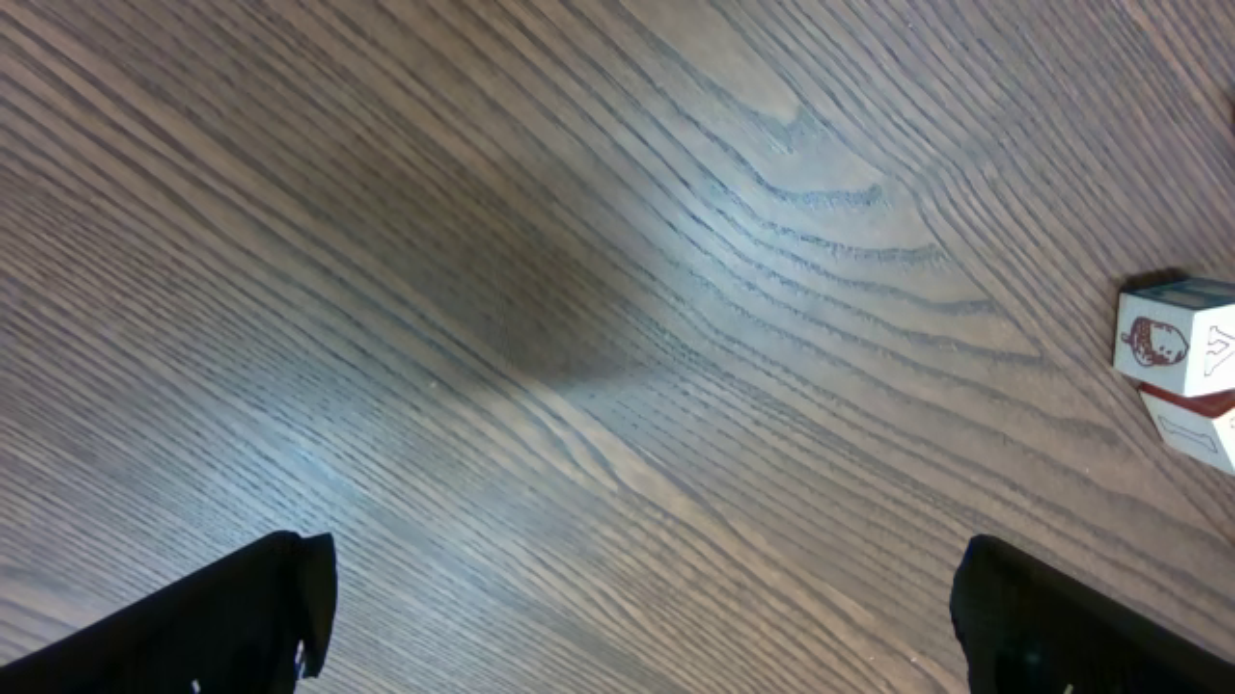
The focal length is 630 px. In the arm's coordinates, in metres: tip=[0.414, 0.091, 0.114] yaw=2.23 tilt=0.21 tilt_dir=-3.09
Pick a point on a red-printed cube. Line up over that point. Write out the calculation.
Red-printed cube: pixel (1174, 338)
Where the gripper would land: (573, 345)
Gap right in the image ≈ 0.201 m
Gap up in the image ≈ 0.006 m
Image right, in the arm's axes = (cos(yaw), sin(yaw)) = (cos(2.23), sin(2.23)) = (-0.612, 0.790)
Image up, in the arm's axes = (-sin(yaw), cos(yaw)) = (-0.790, -0.612)
Move = gap right · image right + gap up · image up = 0.201 · (-0.612, 0.790) + 0.006 · (-0.790, -0.612) = (-0.128, 0.155) m
Target = tip + move = (0.414, 0.091) + (-0.128, 0.155) = (0.286, 0.246) m
Length of the move = √((-0.128)² + 0.155²) = 0.201 m
Already lined up (within 0.02 m)? 0.201 ≥ 0.02, so no
